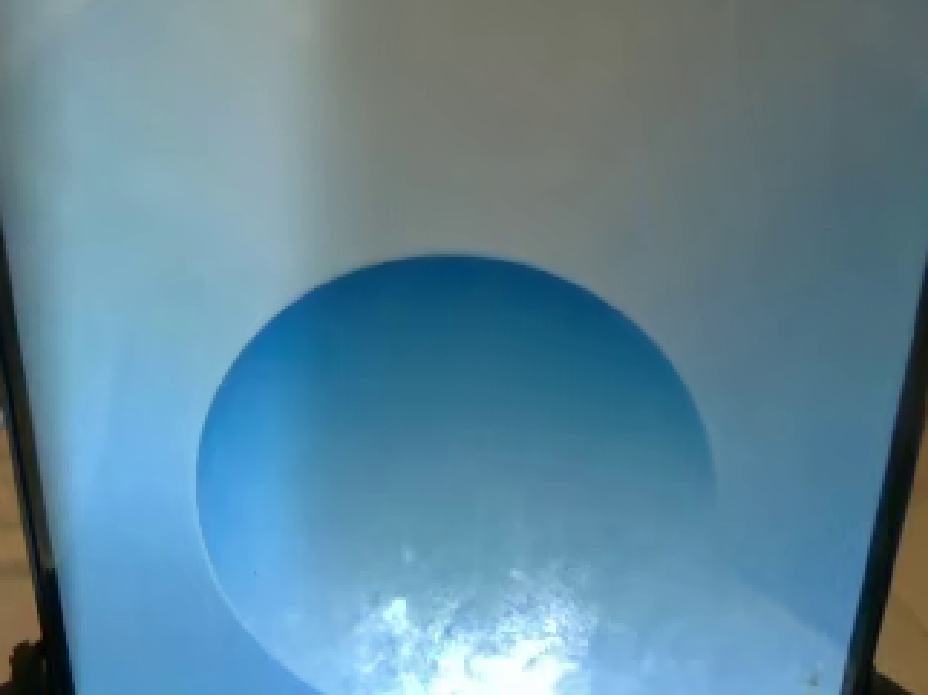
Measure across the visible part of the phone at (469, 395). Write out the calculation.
Real span ≈ 7.9 cm
Endpoints: (4, 395), (926, 395)
Span in pixels = 926 − 4 = 922 px
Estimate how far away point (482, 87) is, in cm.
6.9
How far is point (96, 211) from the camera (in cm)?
7.4
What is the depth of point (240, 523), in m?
0.08
